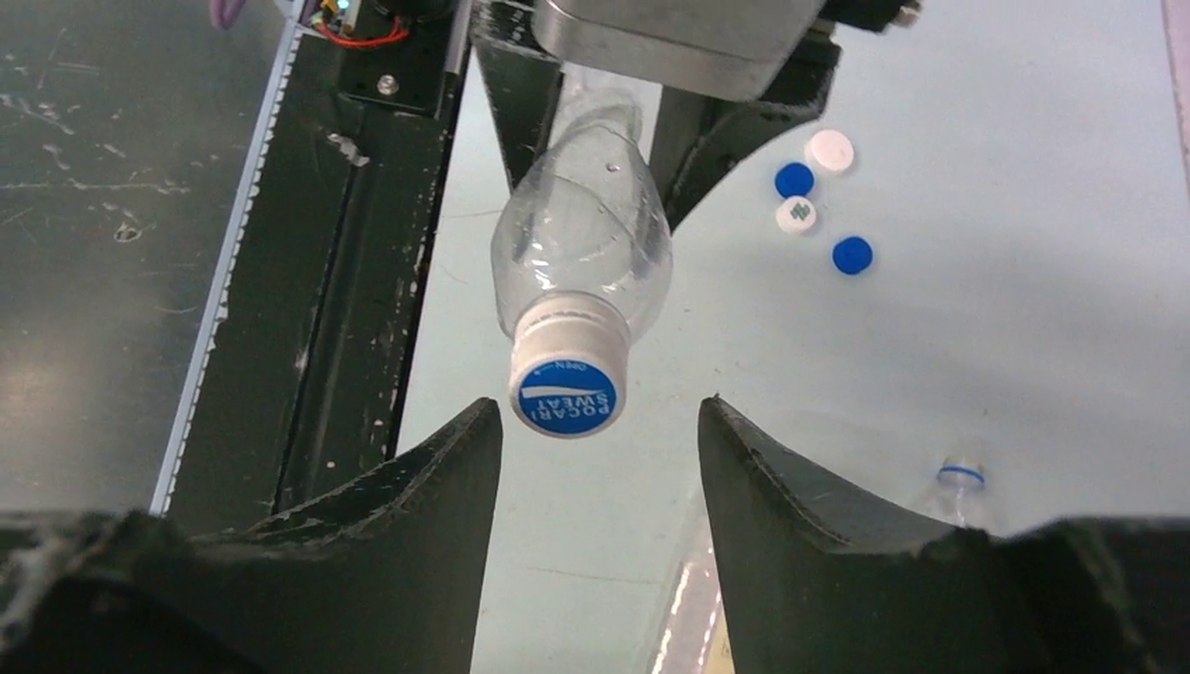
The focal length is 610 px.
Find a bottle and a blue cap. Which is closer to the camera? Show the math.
Bottle: pixel (580, 239), depth ≈ 17.3 cm
Blue cap: pixel (794, 176), depth ≈ 49.9 cm
Compare the depths: 17.3 < 49.9
Closer: bottle
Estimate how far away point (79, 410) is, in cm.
36.5
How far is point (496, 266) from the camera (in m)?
0.18
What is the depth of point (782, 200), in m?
0.50
